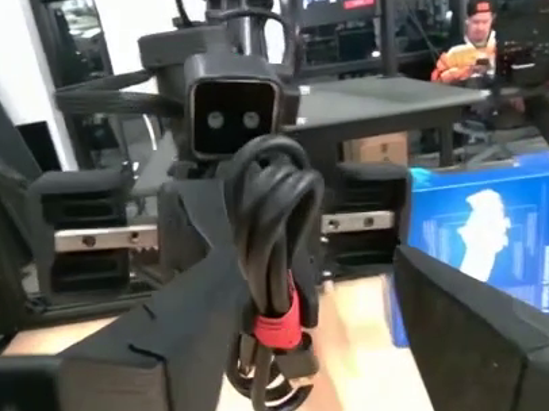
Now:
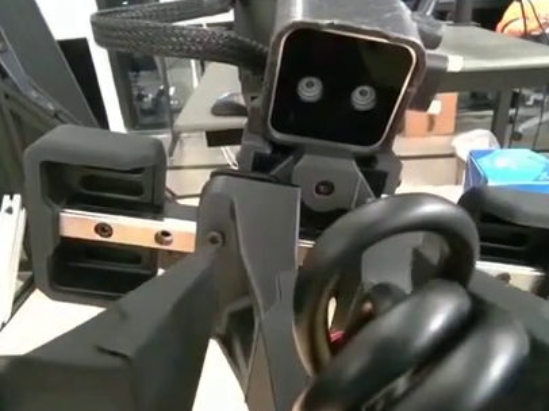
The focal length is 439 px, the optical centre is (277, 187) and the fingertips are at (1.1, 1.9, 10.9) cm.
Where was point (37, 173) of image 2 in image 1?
[38, 202]
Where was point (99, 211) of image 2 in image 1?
[83, 228]
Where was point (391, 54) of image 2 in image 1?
[261, 89]
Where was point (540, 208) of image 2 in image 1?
[378, 170]
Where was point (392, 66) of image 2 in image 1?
[264, 97]
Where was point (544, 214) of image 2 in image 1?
[381, 172]
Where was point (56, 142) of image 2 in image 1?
[49, 181]
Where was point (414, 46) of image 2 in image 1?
[274, 82]
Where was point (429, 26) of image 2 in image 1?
[281, 69]
